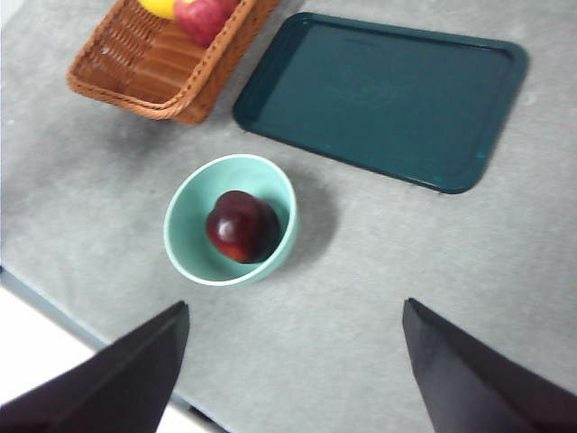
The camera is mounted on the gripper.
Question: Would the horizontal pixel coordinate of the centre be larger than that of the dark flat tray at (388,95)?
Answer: No.

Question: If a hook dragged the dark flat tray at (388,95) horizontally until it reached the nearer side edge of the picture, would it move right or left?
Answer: Right.

